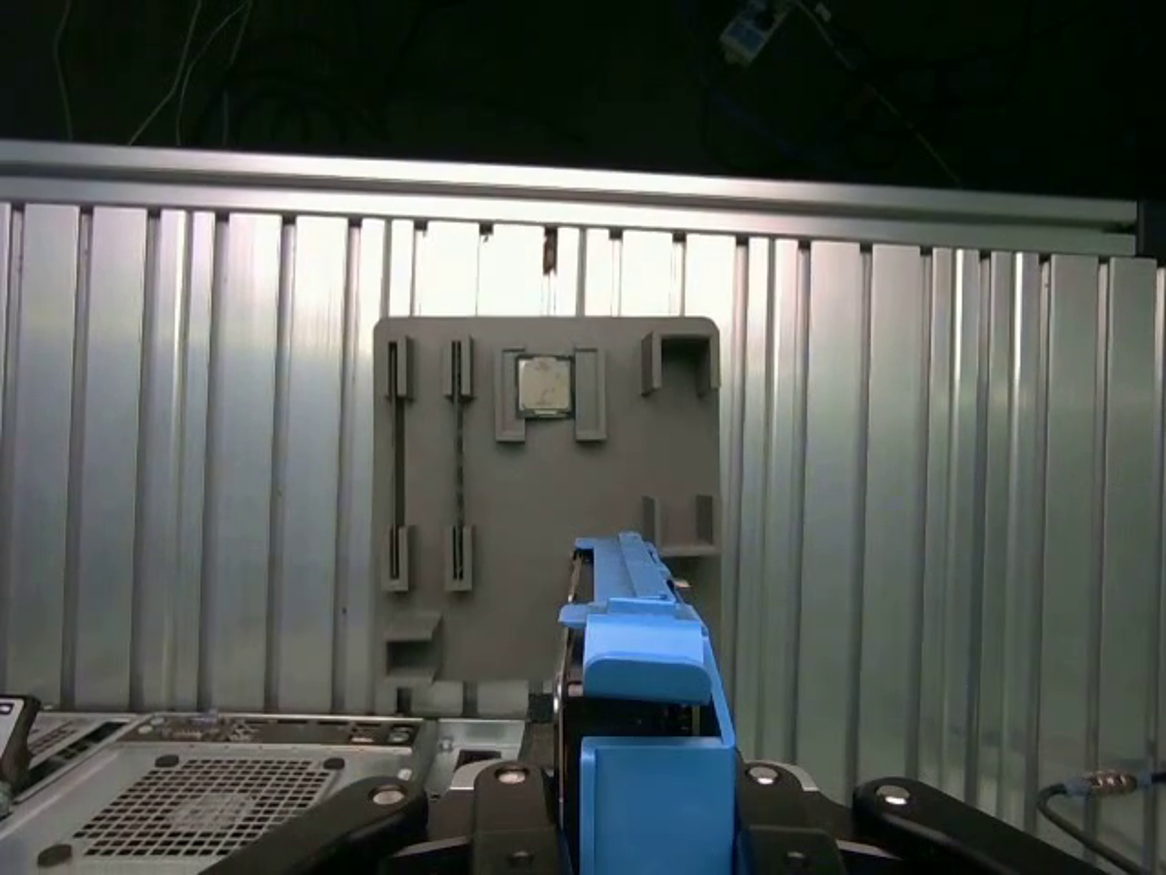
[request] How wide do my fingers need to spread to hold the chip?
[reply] 3.1 cm
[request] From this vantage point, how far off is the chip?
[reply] 42.5 cm
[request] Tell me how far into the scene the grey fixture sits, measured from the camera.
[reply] 43.1 cm
